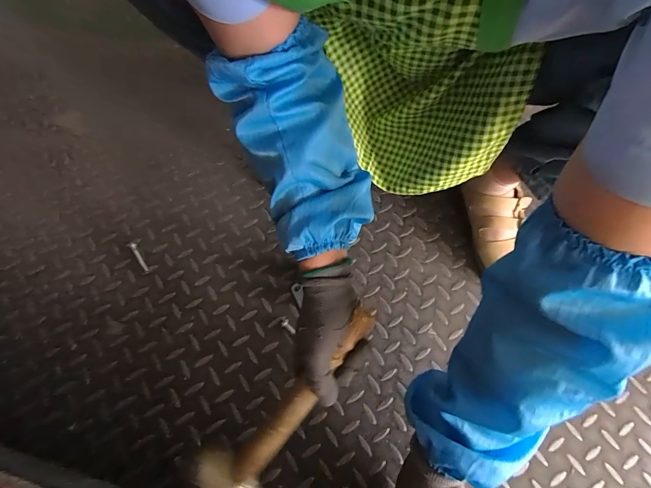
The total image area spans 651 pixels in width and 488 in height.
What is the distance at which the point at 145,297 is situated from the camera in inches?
20.31

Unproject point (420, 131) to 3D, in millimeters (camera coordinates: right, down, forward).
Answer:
(129, -152, 428)

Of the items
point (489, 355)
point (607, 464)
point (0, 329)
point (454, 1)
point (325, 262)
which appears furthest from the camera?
point (0, 329)

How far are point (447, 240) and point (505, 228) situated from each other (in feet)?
0.292

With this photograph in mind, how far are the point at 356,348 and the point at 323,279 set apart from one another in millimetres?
83

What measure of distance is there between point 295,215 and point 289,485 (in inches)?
14.34

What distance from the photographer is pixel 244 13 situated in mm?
228

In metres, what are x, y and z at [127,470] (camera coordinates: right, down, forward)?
(-0.266, 0.304, 0.423)

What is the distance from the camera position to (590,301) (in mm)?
196

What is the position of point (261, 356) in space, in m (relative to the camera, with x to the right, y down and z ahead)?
(-0.098, 0.171, 0.481)

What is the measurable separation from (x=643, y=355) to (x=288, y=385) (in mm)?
393

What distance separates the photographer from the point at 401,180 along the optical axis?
17.48 inches

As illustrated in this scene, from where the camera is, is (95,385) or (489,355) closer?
(489,355)

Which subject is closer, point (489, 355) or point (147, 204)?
point (489, 355)

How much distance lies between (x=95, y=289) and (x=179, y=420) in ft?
0.844

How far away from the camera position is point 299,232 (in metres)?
0.305

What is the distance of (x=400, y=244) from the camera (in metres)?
0.547

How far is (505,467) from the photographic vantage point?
27.1 centimetres

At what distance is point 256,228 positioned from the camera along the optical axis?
56.1 centimetres

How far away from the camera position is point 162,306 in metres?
0.514

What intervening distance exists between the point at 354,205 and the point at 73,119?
2.332 ft

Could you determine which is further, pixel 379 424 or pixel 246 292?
pixel 246 292

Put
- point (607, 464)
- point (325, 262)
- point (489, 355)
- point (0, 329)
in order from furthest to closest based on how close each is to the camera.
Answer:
point (0, 329), point (607, 464), point (325, 262), point (489, 355)
